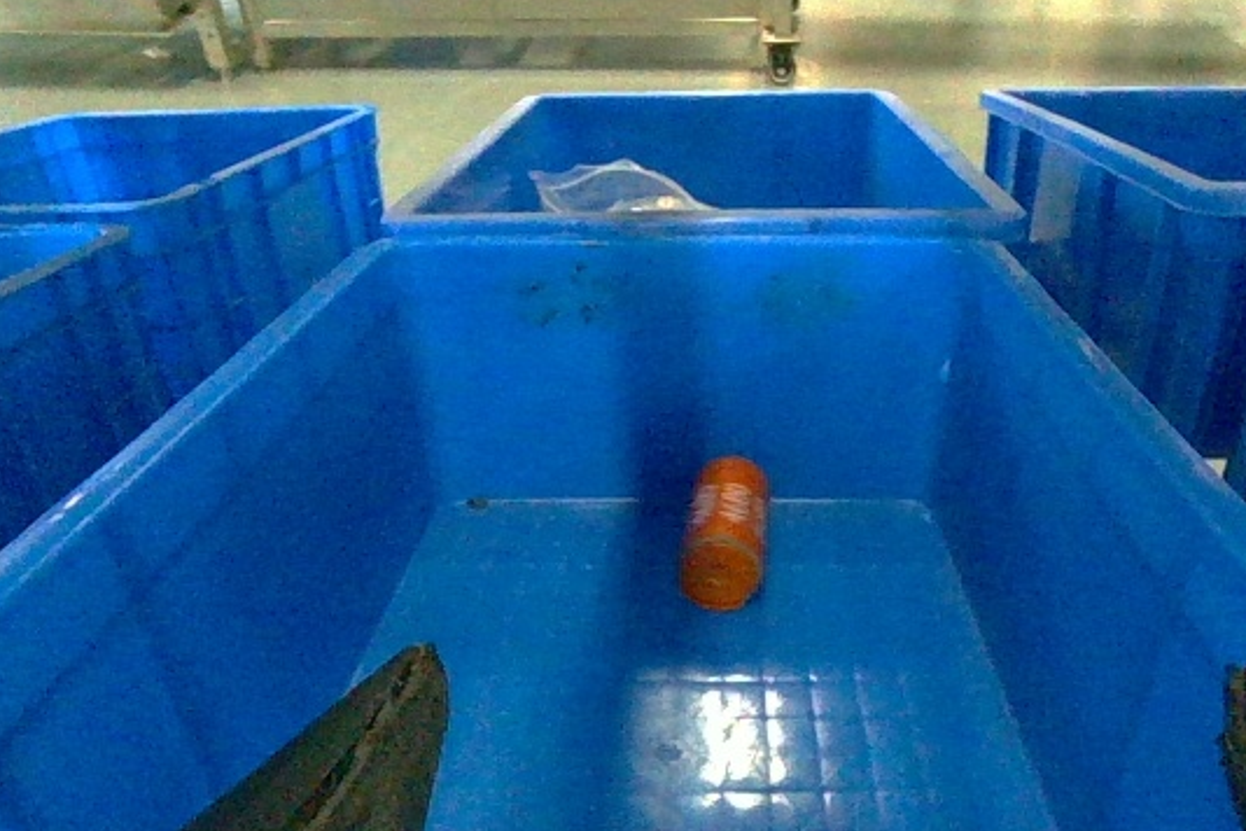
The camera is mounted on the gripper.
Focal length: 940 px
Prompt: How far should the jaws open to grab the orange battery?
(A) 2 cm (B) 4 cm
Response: B

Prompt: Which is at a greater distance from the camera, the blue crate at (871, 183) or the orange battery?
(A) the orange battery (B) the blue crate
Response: B

